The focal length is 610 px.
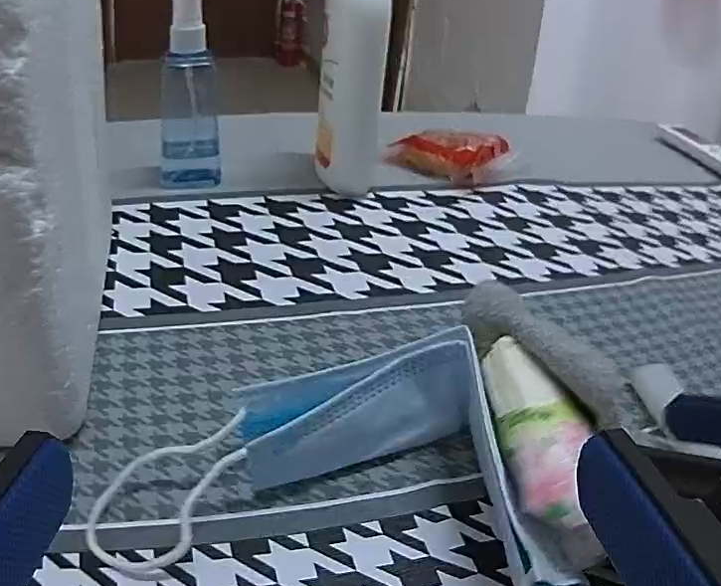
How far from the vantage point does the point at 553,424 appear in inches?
6.88

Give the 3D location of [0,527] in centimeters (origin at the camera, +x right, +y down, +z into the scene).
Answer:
(-5.5, 3.8, 7.8)

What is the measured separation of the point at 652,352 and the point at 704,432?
88 mm

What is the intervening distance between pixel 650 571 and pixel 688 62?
5.921ft

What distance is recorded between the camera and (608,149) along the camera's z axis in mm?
539

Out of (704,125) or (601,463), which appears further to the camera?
(704,125)

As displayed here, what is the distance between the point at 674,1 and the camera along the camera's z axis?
1.364m

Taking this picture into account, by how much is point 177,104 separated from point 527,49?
4.158ft

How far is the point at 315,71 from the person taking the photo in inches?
136.29

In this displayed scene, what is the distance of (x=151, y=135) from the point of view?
454 mm

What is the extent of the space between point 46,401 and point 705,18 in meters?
1.832

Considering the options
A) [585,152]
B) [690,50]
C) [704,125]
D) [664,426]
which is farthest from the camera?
[704,125]

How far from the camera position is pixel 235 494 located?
197 mm

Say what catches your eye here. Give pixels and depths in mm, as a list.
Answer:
- blue mask (368, 410): 201 mm

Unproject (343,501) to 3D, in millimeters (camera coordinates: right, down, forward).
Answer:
(-5, 71, 201)

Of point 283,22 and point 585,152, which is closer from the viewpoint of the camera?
point 585,152

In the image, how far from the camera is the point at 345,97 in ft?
1.171

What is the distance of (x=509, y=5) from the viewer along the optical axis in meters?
1.437
